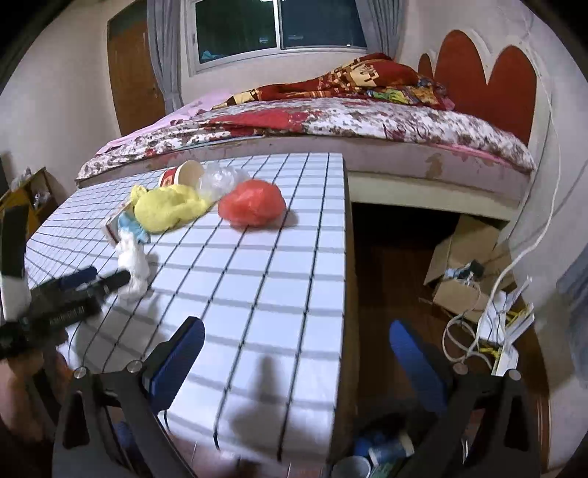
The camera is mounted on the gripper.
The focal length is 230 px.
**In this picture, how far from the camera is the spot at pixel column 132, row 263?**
20.8 cm

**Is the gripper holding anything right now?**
No, the blue-tipped fingers are open with nothing between them.

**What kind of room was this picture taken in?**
A bedroom

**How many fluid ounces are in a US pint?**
16 fluid ounces

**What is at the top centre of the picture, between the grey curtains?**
It is a window with dark glass and a light frame.

